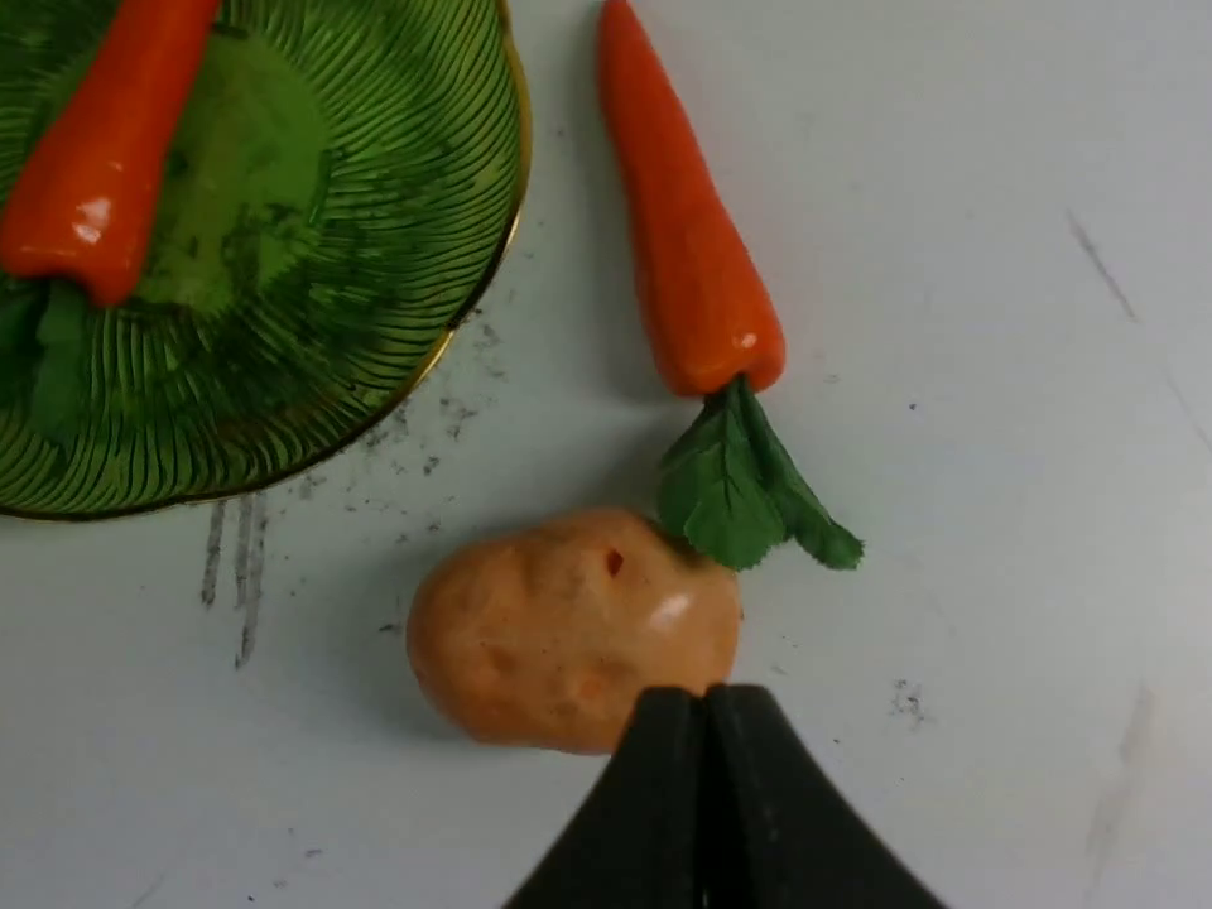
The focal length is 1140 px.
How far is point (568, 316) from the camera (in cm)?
37.6
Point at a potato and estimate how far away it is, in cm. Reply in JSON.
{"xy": [571, 614], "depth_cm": 29.9}
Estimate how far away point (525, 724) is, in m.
0.306
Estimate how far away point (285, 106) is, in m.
0.389
